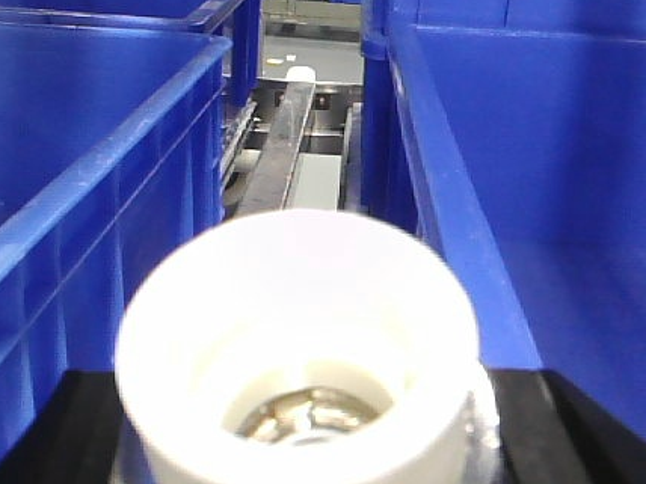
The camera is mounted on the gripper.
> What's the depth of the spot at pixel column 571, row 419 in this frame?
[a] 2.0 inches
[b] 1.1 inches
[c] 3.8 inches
[c]
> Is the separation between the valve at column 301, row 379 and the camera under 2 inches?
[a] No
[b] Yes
[a]
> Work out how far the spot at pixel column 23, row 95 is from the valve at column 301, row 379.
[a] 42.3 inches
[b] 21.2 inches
[b]
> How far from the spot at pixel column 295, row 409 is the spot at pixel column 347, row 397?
0.3 inches
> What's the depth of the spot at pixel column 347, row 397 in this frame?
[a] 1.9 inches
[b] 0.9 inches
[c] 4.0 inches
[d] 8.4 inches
[c]
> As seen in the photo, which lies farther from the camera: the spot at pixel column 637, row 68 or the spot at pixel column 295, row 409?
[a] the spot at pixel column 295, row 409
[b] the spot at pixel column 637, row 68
[b]
